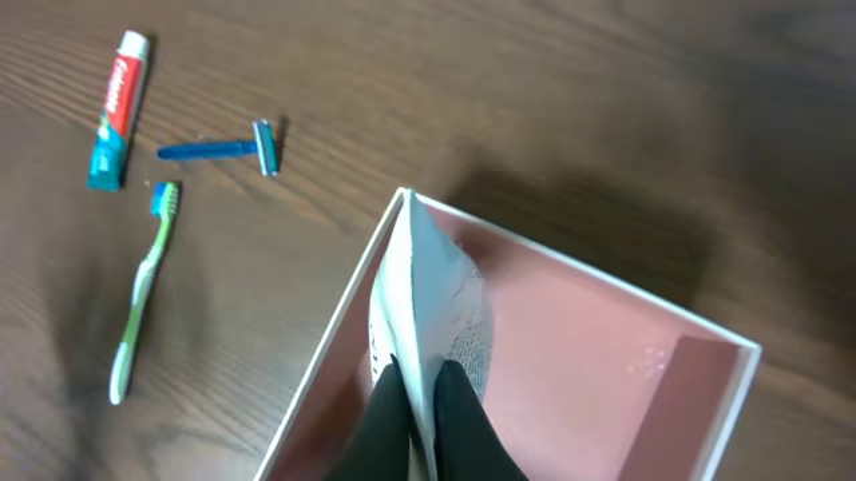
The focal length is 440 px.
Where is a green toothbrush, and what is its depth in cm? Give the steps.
Position in the image: (167, 191)
Edge pixels: (117, 403), (169, 182)
Apparent span = sqrt((169 - 117)^2 + (403 - 182)^2) = 227 px
Physical span ≈ 18.5 cm
Distance = focal length * physical span / apparent span = 440 * 18.5 / 227 = 35.9 cm
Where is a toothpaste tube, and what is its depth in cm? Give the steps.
Position in the image: (129, 66)
Edge pixels: (101, 189), (137, 33)
Apparent span = sqrt((137 - 101)^2 + (189 - 33)^2) = 160 px
Physical span ≈ 14.5 cm
Distance = focal length * physical span / apparent span = 440 * 14.5 / 160 = 39.9 cm
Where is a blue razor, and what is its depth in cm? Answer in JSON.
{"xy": [182, 152], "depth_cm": 37.4}
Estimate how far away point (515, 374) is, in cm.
29.9
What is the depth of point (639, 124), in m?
0.310
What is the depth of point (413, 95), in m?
0.347
